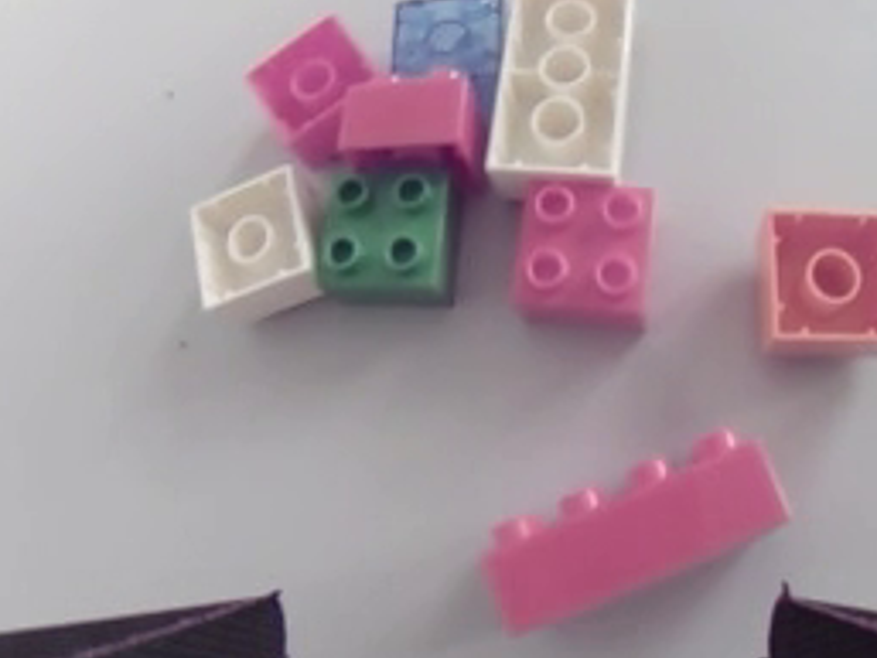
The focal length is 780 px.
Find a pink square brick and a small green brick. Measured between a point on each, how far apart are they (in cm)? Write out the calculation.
Pink square brick: at (592, 219), depth ≈ 17.8 cm
Small green brick: at (387, 216), depth ≈ 18.7 cm
Gap across the image ≈ 5.0 cm
Depth gap = 18.7 - 17.8 = 0.9 cm
Distance = √(gap across the image² + depth gap²) = √(5.0² + 0.9²) = 5.1 cm
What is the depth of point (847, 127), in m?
0.191
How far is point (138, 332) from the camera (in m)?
0.216
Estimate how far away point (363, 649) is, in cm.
19.3
